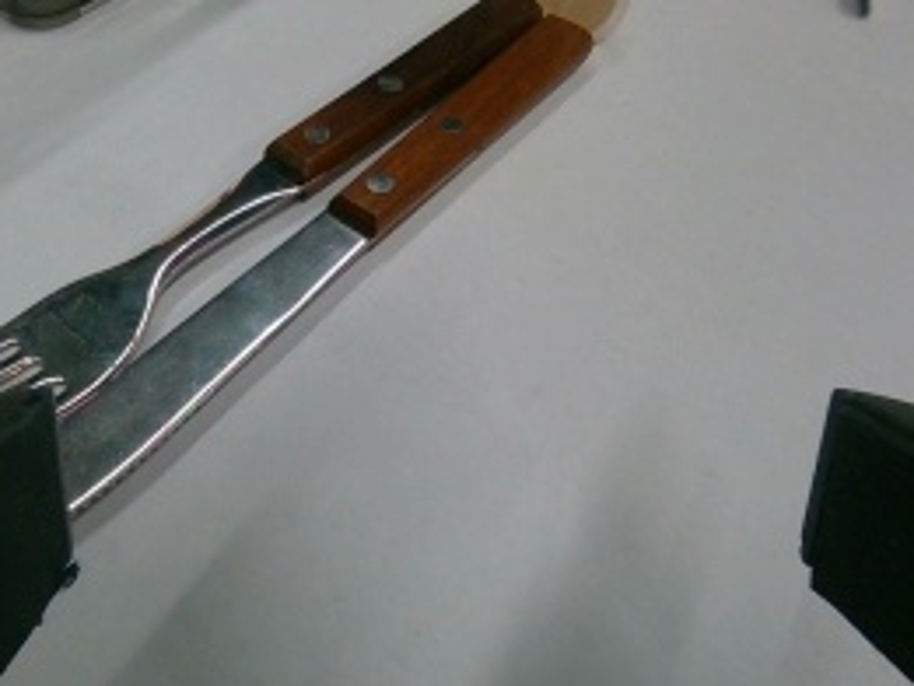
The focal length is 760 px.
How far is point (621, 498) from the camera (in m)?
0.132
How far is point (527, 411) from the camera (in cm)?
14.1
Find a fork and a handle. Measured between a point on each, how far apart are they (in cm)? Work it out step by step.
Fork: at (64, 344), depth ≈ 13.8 cm
Handle: at (464, 127), depth ≈ 17.4 cm
Gap across the image ≈ 9.3 cm
Depth gap = 17.4 − 13.8 = 3.6 cm
Straight-line distance = √(gap across the image² + depth gap²) = √(9.3² + 3.6²) = 10.0 cm
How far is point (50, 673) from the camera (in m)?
0.107
